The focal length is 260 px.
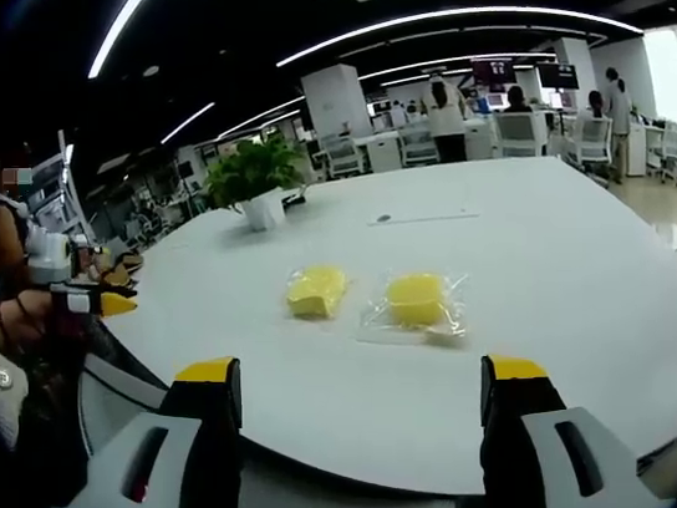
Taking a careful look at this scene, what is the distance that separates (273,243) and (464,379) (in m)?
0.67

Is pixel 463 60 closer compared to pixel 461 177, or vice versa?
pixel 461 177

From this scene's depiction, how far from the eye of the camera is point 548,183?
1.954 feet

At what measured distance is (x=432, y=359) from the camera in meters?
0.28

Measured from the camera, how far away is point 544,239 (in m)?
0.39

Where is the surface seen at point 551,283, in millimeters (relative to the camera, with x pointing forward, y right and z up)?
(299, 320, -48)

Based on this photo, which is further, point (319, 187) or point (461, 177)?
point (319, 187)

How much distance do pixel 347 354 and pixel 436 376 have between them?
122mm

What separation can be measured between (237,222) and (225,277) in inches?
24.04

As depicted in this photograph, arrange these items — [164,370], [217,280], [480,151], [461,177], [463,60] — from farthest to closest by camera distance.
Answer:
1. [463,60]
2. [480,151]
3. [461,177]
4. [217,280]
5. [164,370]

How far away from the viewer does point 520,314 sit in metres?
0.28

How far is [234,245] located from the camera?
895mm

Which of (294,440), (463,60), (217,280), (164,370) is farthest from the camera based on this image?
(463,60)

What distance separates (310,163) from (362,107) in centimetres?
184.0

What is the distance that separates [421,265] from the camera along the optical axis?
461mm

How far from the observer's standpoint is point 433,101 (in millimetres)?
2325

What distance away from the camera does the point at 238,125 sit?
551.9cm

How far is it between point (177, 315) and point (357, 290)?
463 mm

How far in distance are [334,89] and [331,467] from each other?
620.5 cm

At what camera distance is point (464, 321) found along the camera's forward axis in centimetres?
31.4

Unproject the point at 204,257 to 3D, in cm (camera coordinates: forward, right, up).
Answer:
(89.0, -50.0, -1.5)

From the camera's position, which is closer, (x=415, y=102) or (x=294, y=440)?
(x=294, y=440)

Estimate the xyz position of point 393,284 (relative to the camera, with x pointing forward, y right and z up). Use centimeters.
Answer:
(37.4, 8.0, -4.5)
